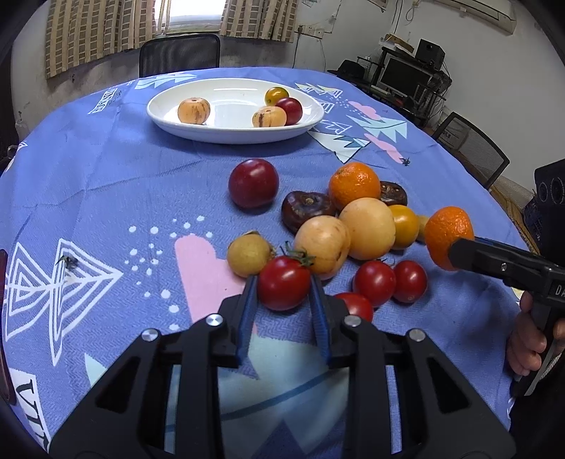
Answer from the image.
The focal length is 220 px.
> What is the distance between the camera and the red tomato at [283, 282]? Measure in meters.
about 0.108 meters
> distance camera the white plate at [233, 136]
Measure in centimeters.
about 19.9 centimeters
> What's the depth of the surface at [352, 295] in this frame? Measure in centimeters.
about 11.4 centimeters
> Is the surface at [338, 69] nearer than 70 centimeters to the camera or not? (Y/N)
N
